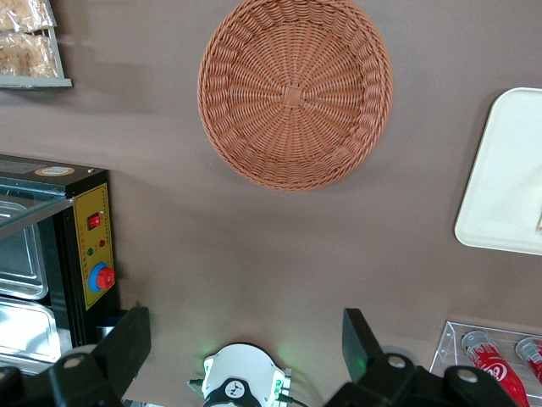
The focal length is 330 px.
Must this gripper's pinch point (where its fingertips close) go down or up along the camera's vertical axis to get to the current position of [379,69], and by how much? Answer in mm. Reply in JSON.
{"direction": "up", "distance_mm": 249}

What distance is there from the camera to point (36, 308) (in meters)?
0.615

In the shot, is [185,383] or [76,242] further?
[185,383]

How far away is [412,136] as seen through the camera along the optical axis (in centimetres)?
53.8

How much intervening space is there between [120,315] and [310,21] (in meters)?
0.686

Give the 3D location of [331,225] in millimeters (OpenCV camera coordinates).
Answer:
(108, 34, 613)

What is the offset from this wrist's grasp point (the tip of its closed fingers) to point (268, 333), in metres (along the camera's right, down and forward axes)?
(0.002, 0.224, 0.557)

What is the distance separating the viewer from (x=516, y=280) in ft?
1.969

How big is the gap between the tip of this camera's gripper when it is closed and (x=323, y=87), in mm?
443

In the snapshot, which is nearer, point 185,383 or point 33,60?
point 33,60

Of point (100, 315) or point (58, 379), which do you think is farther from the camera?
point (100, 315)

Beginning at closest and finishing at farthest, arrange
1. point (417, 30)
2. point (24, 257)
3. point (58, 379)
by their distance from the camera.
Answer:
point (58, 379) < point (417, 30) < point (24, 257)

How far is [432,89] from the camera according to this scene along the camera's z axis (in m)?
0.510

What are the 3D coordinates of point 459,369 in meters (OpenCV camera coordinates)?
(0.057, 0.049, 0.099)

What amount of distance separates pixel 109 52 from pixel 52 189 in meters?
0.251

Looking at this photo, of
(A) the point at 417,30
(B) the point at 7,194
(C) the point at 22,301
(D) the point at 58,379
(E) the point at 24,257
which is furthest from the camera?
(C) the point at 22,301

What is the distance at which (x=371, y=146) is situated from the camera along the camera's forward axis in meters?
0.498

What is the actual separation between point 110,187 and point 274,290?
38.9 cm

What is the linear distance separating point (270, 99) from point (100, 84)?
1.014ft

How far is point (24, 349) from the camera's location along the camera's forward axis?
665mm

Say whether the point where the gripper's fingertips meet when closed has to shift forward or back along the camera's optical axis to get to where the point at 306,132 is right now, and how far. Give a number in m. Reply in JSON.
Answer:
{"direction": "forward", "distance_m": 0.386}

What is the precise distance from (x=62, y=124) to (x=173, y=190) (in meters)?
0.241

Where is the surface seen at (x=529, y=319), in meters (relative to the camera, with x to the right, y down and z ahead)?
(0.488, 0.212, 0.623)

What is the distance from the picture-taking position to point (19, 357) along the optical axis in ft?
2.212

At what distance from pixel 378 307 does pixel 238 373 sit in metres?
0.311

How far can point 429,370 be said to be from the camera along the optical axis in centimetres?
69.3

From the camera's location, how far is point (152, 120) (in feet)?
1.937
